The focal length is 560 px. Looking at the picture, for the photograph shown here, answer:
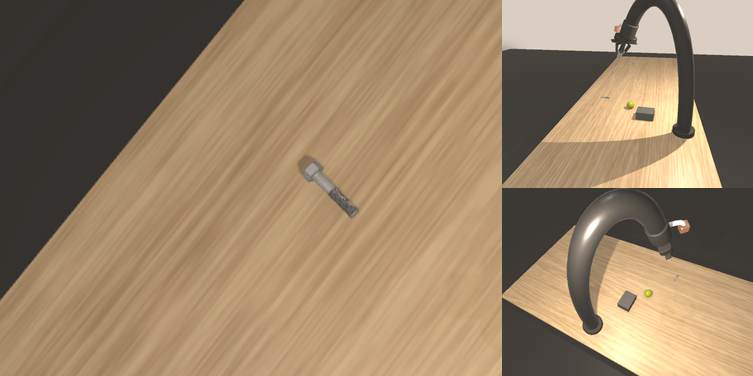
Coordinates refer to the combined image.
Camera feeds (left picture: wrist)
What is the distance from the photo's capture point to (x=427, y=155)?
362 mm

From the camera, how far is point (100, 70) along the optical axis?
4.323ft

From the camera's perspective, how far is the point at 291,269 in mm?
369

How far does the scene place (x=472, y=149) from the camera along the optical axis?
0.355m

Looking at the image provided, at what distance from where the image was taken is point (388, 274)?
0.351 metres

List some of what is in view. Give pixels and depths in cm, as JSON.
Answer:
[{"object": "bolt", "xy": [328, 188], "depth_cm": 36.5}]

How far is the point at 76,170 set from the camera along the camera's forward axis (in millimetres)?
1272

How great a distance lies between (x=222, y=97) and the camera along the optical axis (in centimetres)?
41.2

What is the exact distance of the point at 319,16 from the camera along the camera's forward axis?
0.407m
